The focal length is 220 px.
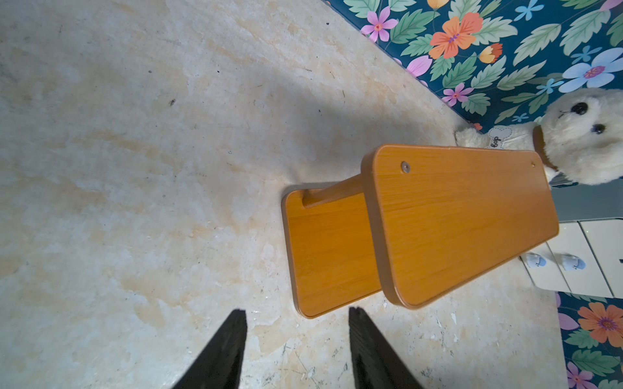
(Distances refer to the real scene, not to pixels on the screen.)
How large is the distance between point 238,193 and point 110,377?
0.17 meters

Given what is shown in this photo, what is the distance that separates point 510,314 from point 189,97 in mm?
687

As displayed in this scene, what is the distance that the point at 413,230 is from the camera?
0.14 meters

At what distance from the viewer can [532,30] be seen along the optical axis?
36.9 cm

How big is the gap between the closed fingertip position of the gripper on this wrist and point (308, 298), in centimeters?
16.0

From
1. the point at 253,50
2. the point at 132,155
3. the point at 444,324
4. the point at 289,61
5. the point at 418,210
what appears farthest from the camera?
the point at 444,324

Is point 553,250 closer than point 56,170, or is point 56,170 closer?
point 56,170

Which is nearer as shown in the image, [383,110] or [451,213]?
[451,213]

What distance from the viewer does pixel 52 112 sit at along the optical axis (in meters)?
0.18

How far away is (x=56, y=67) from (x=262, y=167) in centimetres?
19.3

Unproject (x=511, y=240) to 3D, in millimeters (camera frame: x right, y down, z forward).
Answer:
(194, 38, 199)

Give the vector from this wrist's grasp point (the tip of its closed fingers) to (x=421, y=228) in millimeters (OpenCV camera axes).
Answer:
(78, -31, 45)

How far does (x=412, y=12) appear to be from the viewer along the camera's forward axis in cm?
37.9

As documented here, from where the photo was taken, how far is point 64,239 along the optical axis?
0.17 m

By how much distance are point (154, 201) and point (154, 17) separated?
187mm

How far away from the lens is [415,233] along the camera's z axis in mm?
137

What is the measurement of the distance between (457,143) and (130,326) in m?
0.61

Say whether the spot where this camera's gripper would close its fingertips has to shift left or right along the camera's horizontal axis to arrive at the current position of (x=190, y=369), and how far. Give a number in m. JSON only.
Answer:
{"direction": "left", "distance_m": 0.033}

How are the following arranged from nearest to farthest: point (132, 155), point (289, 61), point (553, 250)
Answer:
point (132, 155) → point (289, 61) → point (553, 250)

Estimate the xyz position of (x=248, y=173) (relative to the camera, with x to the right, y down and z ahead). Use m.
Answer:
(-0.060, -0.024, 0.245)

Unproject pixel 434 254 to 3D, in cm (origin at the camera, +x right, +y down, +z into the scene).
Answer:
(8.8, 3.6, 14.3)

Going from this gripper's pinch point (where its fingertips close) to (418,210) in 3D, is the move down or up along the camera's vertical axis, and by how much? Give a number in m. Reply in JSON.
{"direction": "up", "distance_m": 0.041}

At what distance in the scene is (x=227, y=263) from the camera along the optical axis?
21.9 centimetres

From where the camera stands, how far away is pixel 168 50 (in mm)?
231

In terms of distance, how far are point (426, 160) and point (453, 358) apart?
36.3 centimetres

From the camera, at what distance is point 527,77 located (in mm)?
437

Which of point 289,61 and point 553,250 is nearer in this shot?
point 289,61
